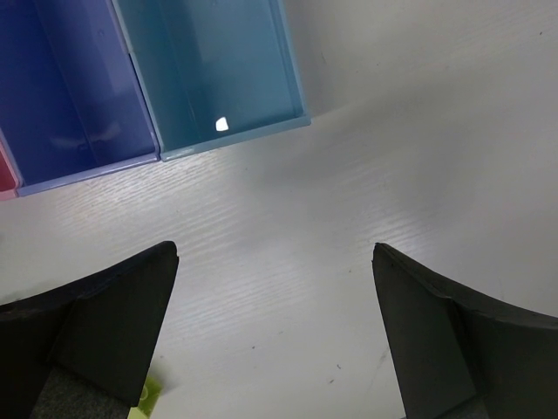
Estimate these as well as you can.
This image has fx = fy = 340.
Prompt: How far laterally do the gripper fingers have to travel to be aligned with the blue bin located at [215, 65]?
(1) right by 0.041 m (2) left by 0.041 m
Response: (2) left by 0.041 m

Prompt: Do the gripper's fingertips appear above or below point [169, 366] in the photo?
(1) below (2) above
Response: (2) above

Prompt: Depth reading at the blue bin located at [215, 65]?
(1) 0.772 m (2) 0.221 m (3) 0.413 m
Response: (2) 0.221 m

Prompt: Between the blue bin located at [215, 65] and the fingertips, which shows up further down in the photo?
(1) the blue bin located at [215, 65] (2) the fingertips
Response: (2) the fingertips

